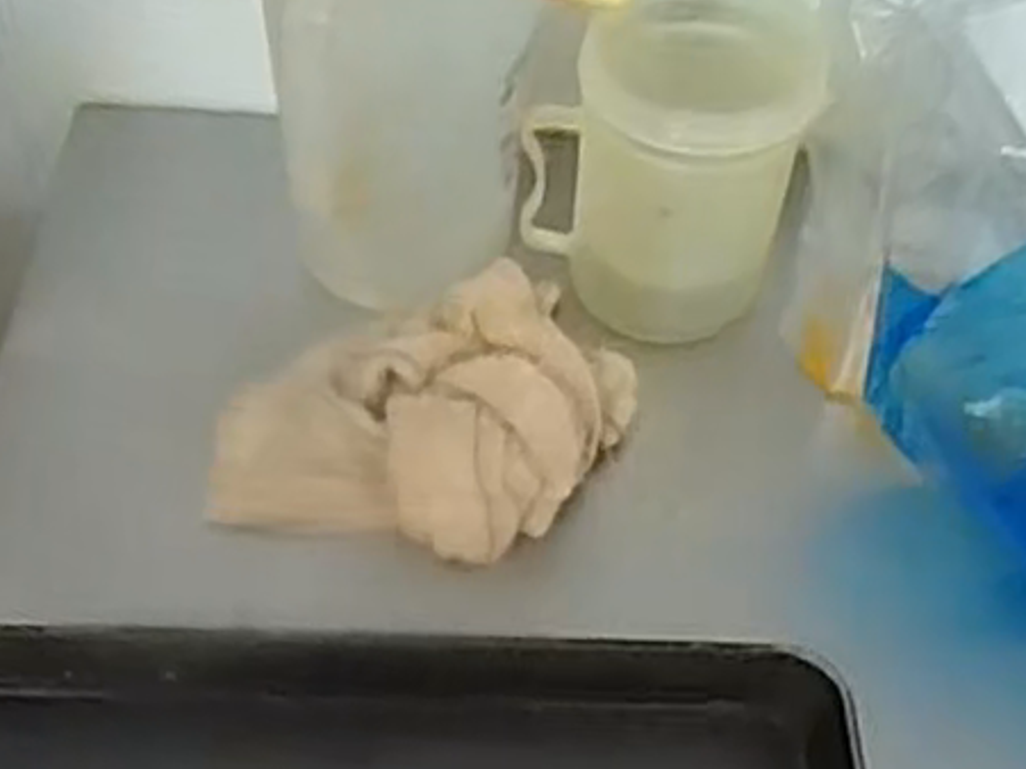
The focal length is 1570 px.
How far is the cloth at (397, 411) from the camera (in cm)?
67.6
